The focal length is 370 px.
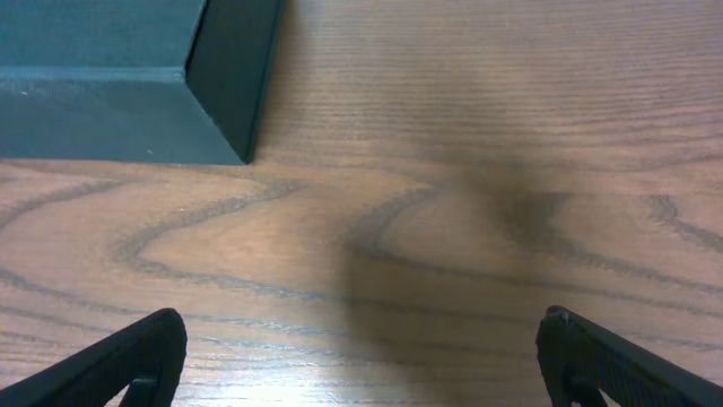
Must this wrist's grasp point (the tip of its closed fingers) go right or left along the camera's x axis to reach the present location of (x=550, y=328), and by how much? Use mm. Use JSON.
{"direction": "right", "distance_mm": 47}

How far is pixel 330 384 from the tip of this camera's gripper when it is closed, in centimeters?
10.6

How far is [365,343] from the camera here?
0.624 ft

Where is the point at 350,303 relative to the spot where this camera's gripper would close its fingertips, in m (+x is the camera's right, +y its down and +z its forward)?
(-0.004, 0.020, 0.103)

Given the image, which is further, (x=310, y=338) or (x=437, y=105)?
(x=437, y=105)

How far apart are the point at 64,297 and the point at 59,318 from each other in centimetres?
1.1

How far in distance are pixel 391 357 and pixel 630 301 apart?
0.129m

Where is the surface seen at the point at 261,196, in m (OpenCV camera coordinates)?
(-0.059, -0.003, 0.223)

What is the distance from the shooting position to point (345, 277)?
7.99 inches

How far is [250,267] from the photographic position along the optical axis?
20.7 centimetres

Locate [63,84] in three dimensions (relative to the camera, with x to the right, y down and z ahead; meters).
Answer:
(-0.127, -0.051, 0.156)

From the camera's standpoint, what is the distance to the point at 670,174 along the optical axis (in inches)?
8.48

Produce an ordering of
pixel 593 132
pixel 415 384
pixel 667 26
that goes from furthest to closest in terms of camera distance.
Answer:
1. pixel 667 26
2. pixel 593 132
3. pixel 415 384

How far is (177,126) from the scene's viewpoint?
0.187m

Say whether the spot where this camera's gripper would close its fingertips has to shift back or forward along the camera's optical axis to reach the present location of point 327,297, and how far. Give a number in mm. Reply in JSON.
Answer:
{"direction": "forward", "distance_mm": 104}

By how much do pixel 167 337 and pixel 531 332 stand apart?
0.172 m

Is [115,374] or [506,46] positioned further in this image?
[506,46]

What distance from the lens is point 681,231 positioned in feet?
0.666

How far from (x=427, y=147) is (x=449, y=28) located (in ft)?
0.328

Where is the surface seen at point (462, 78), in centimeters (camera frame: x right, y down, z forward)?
(7.1, -8.3, 24.8)

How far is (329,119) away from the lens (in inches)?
9.47

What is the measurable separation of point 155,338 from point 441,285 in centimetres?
14.8

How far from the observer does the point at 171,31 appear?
0.520ft

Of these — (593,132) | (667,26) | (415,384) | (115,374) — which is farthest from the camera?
(667,26)

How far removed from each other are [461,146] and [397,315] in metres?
0.110

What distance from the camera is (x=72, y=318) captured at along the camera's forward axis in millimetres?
201
